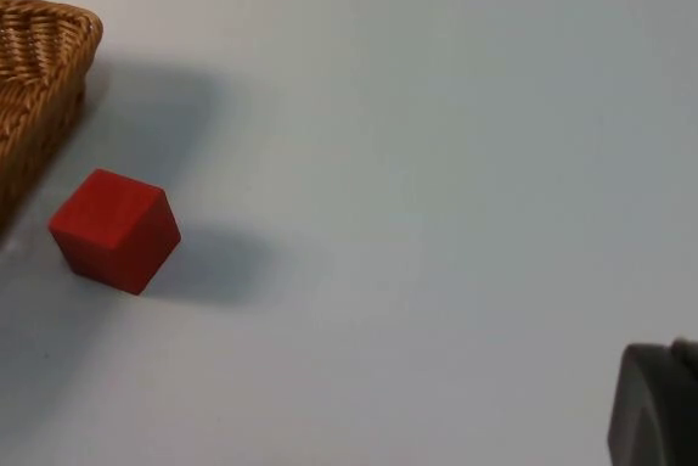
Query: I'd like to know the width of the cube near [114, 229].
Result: From the image, the width of the cube near [114, 229] is estimated at 6.7 cm.
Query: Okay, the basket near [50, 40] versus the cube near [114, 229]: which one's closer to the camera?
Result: Of the basket near [50, 40] and the cube near [114, 229], the shallower in depth is the cube.
